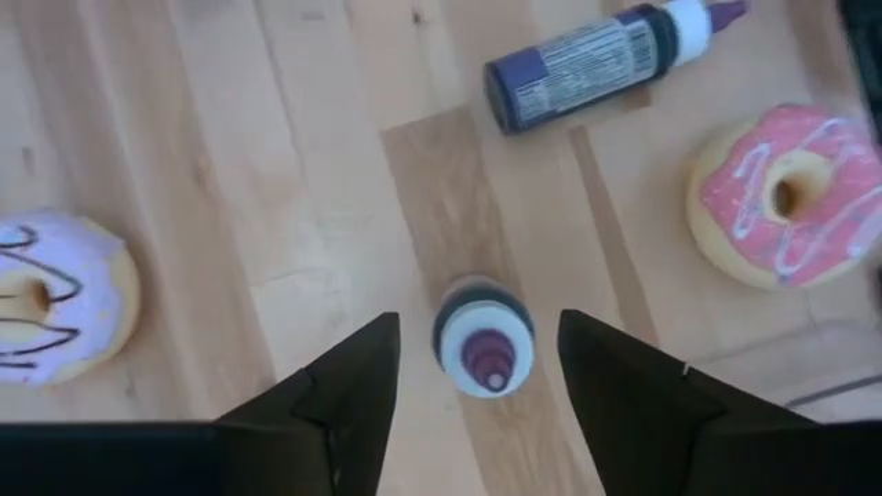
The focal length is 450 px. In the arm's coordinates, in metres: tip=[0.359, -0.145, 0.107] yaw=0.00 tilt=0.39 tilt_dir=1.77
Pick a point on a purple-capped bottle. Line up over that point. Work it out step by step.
Purple-capped bottle: pixel (616, 54)
Where the gripper would land: (484, 319)
Error right in the picture ≈ 0.057 m
Error up in the picture ≈ 0.105 m
Picture right, in the arm's axes = (cos(yaw), sin(yaw)) = (cos(0.00), sin(0.00)) = (1.000, 0.000)
Picture up, in the arm's axes = (-sin(yaw), cos(yaw)) = (0.000, 1.000)
Move = error right * picture right + error up * picture up = 0.057 * (1.000, 0.000) + 0.105 * (0.000, 1.000) = (0.057, 0.105) m
New position = tip + move = (0.359, -0.145) + (0.057, 0.105) = (0.416, -0.040) m
Length of the move = sqrt(0.057^2 + 0.105^2) = 0.119 m
Lined up before the move (within 0.02 m)? 0.119 >= 0.02, so no
